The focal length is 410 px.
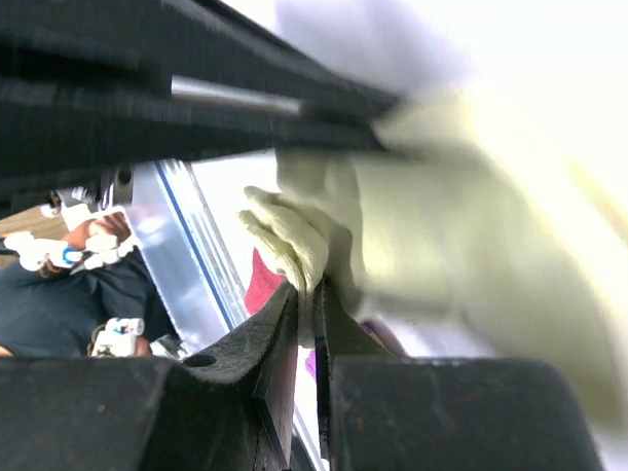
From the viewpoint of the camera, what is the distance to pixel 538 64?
3.07 inches

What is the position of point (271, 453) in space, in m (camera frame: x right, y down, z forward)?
(-0.007, 0.035, 0.066)

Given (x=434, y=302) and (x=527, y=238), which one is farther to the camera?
(x=434, y=302)

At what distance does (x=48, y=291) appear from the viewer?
110.2 cm

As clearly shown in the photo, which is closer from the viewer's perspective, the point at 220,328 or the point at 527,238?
the point at 527,238

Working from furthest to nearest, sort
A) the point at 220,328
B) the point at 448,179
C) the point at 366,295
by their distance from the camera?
1. the point at 220,328
2. the point at 366,295
3. the point at 448,179

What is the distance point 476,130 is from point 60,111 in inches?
3.30

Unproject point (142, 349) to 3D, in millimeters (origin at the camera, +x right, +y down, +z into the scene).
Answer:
(-432, 286, 1022)

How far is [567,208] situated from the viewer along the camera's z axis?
0.082m

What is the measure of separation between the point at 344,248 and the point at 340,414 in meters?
0.102

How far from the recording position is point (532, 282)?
0.094 metres

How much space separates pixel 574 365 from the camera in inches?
3.73

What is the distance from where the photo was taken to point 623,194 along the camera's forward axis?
7.4 centimetres

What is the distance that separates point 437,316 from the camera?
0.124m

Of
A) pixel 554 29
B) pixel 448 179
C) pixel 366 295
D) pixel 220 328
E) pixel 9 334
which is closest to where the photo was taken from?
pixel 554 29

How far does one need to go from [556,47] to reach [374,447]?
79mm

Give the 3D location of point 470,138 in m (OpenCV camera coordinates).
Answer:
(0.036, -0.022, 0.092)

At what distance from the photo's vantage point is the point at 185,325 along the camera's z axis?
25.08 inches

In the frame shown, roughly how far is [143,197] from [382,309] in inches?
17.78

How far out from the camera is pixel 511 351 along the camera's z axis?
10.8 centimetres

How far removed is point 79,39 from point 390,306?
0.351 feet

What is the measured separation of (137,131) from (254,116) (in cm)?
2.3
